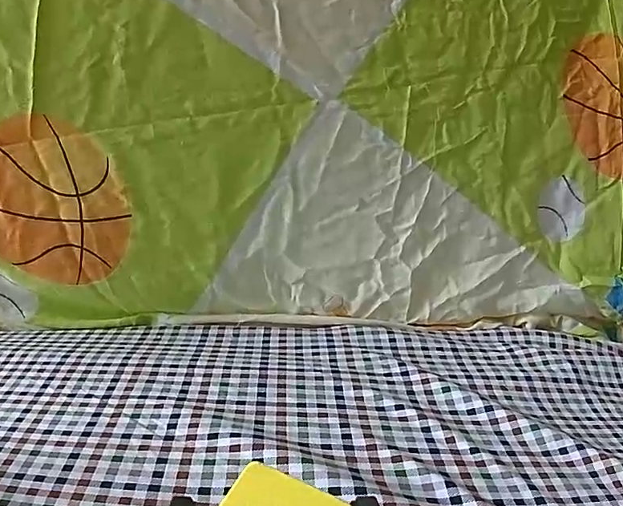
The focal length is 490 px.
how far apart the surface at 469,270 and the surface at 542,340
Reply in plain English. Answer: 9.9 cm
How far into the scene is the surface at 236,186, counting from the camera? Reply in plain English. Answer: It's about 41.1 cm away.
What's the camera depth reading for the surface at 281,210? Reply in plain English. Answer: Its depth is about 42.4 cm.
